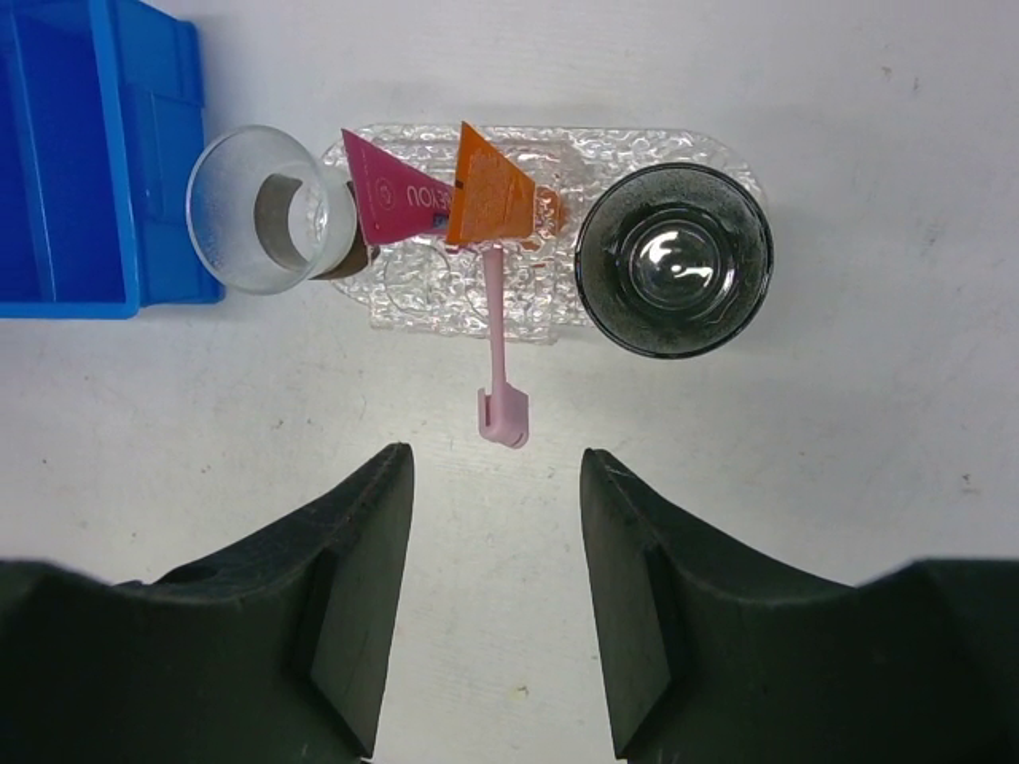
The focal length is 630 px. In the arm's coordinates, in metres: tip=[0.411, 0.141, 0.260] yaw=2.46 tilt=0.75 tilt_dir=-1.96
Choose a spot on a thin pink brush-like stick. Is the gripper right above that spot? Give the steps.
Thin pink brush-like stick: at (497, 341)
Where the gripper would land: (603, 347)
Error right in the picture ≈ -0.043 m
Error up in the picture ≈ 0.012 m
Picture right, in the arm's axes = (cos(yaw), sin(yaw)) = (cos(2.46), sin(2.46)) = (-0.777, 0.630)
Picture up, in the arm's axes = (-sin(yaw), cos(yaw)) = (-0.630, -0.777)
Move = error right × picture right + error up × picture up = -0.043 × (-0.777, 0.630) + 0.012 × (-0.630, -0.777) = (0.026, -0.036) m
Target = tip + move = (0.411, 0.141) + (0.026, -0.036) = (0.437, 0.105) m
Length of the move = √(0.026² + (-0.036)²) = 0.044 m
Lined up (within 0.02 m)? 0.044 ≥ 0.02, so no
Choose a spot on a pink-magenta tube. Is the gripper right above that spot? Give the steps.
Pink-magenta tube: at (395, 198)
Where the gripper would land: (603, 347)
Error right in the picture ≈ -0.080 m
Error up in the picture ≈ 0.076 m
Picture right, in the arm's axes = (cos(yaw), sin(yaw)) = (cos(2.46), sin(2.46)) = (-0.777, 0.630)
Picture up, in the arm's axes = (-sin(yaw), cos(yaw)) = (-0.630, -0.777)
Move = error right × picture right + error up × picture up = -0.080 × (-0.777, 0.630) + 0.076 × (-0.630, -0.777) = (0.014, -0.109) m
Target = tip + move = (0.411, 0.141) + (0.014, -0.109) = (0.425, 0.032) m
Length of the move = √(0.014² + (-0.109)²) = 0.110 m
Lined up (within 0.02 m)? 0.110 ≥ 0.02, so no
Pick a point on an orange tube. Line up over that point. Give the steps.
Orange tube: at (491, 194)
Where the gripper would land: (603, 347)
Error right in the picture ≈ -0.036 m
Error up in the picture ≈ 0.076 m
Picture right, in the arm's axes = (cos(yaw), sin(yaw)) = (cos(2.46), sin(2.46)) = (-0.777, 0.630)
Picture up, in the arm's axes = (-sin(yaw), cos(yaw)) = (-0.630, -0.777)
Move = error right × picture right + error up × picture up = -0.036 × (-0.777, 0.630) + 0.076 × (-0.630, -0.777) = (-0.020, -0.082) m
Target = tip + move = (0.411, 0.141) + (-0.020, -0.082) = (0.391, 0.059) m
Length of the move = √((-0.020)² + (-0.082)²) = 0.084 m
Lined up to begin with (within 0.02 m)? 0.084 ≥ 0.02, so no
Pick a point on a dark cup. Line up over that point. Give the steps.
Dark cup: at (672, 260)
Where the gripper would land: (603, 347)
Error right in the picture ≈ 0.039 m
Error up in the picture ≈ 0.052 m
Picture right, in the arm's axes = (cos(yaw), sin(yaw)) = (cos(2.46), sin(2.46)) = (-0.777, 0.630)
Picture up, in the arm's axes = (-sin(yaw), cos(yaw)) = (-0.630, -0.777)
Move = error right × picture right + error up × picture up = 0.039 × (-0.777, 0.630) + 0.052 × (-0.630, -0.777) = (-0.063, -0.016) m
Target = tip + move = (0.411, 0.141) + (-0.063, -0.016) = (0.348, 0.125) m
Length of the move = √((-0.063)² + (-0.016)²) = 0.065 m
Lined up to begin with (within 0.02 m)? 0.065 ≥ 0.02, so no
